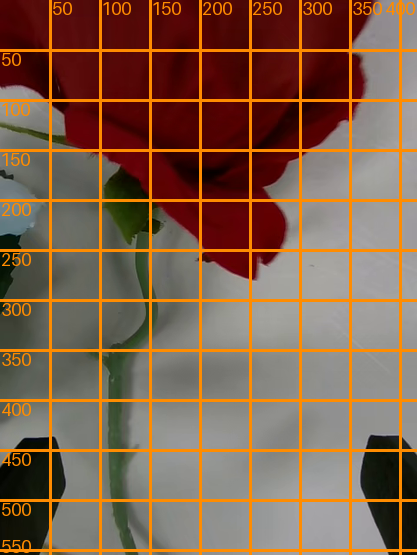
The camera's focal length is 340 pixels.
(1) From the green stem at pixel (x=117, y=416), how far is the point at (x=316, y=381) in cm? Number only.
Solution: 8.9
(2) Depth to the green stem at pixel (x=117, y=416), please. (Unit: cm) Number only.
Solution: 15.4
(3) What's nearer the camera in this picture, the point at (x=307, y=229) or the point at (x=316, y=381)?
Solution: point at (x=307, y=229)
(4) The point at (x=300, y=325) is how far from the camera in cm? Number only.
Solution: 13.5
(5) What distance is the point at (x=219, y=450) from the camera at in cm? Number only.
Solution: 16.0
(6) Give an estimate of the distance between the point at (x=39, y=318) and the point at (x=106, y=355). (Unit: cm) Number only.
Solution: 3.1
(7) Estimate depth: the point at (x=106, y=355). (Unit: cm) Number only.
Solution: 14.4
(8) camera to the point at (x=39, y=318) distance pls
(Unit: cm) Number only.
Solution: 13.9
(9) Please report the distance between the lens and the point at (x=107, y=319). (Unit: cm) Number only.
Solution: 13.8
